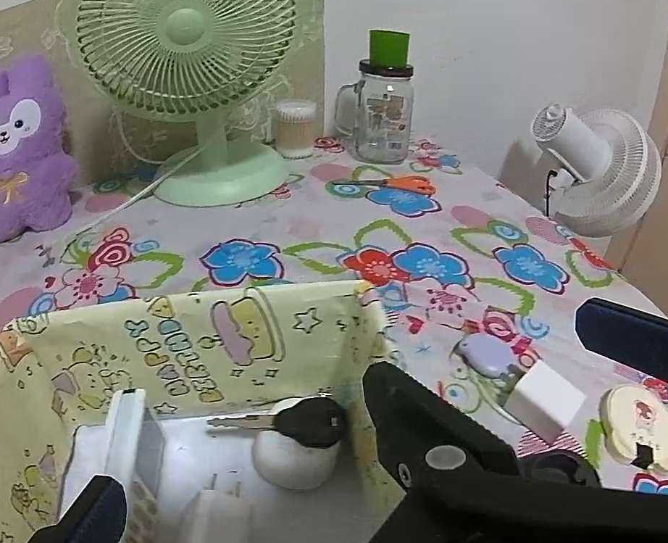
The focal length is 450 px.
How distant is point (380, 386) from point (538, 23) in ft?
3.09

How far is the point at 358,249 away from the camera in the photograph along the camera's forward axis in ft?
1.40

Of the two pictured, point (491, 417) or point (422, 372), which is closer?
point (491, 417)

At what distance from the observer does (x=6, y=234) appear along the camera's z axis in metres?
0.43

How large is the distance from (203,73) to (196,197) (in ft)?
0.52

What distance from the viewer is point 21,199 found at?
1.373 feet

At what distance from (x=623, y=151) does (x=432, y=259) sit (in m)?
0.62

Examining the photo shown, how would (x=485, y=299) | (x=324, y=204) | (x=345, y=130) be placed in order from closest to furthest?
1. (x=485, y=299)
2. (x=324, y=204)
3. (x=345, y=130)

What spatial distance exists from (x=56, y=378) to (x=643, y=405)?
1.341 feet

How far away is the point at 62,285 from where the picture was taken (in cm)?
36.6

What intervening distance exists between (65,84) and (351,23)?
1.365 ft

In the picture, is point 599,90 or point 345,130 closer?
point 345,130

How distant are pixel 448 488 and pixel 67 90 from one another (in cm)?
61.3

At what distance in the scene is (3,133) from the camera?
392 mm

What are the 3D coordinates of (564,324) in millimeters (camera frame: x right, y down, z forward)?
(207, 38, 359)

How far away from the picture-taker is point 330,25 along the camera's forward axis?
23.74 inches

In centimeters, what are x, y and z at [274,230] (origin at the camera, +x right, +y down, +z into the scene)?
(-5.9, -4.2, 44.7)

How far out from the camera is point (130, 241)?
0.43 m

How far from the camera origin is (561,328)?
35.4 centimetres

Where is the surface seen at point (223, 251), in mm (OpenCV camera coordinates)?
(-103, -20, 412)

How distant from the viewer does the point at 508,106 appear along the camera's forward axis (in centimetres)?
83.9

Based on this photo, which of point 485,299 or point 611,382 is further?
point 485,299

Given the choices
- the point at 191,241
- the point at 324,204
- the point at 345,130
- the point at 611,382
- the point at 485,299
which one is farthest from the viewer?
the point at 345,130
